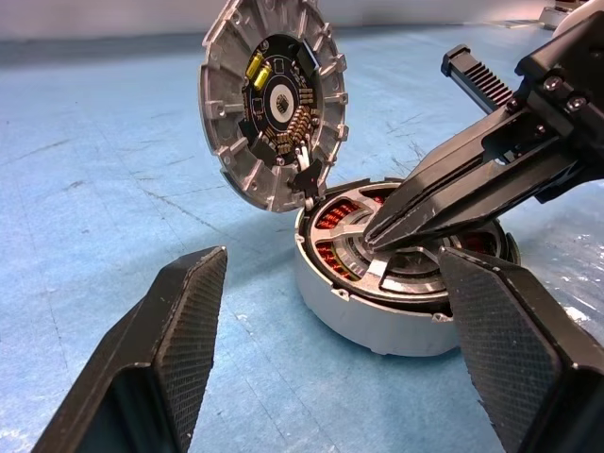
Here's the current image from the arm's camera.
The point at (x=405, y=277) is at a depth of 14.7 cm.
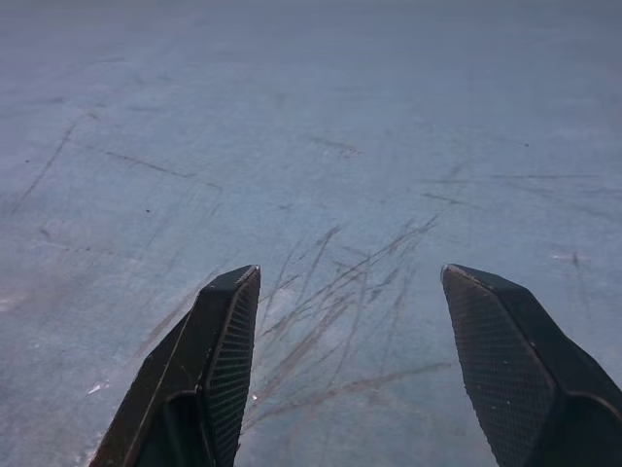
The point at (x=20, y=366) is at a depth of 14.4 cm.
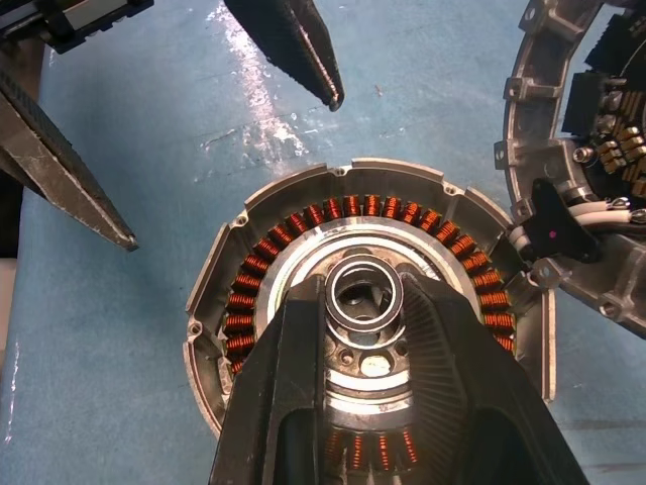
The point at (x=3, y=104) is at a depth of 8.4 cm.
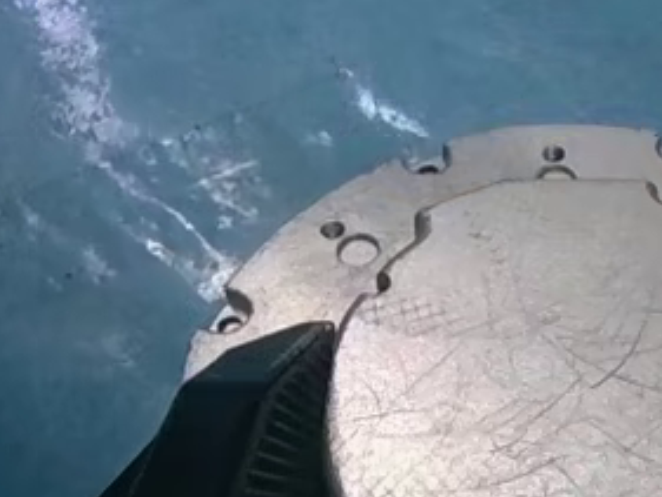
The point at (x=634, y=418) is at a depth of 8.9 cm.
